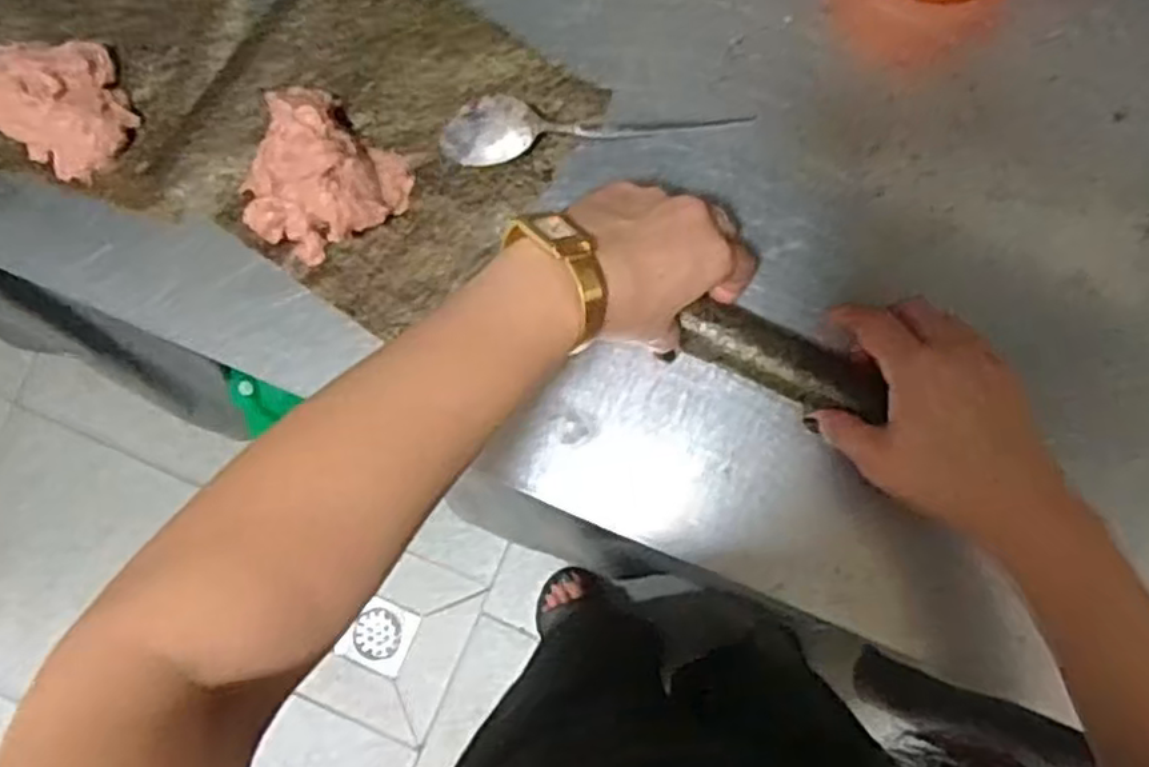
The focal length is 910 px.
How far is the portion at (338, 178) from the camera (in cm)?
50.5
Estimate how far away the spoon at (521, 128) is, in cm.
50.4
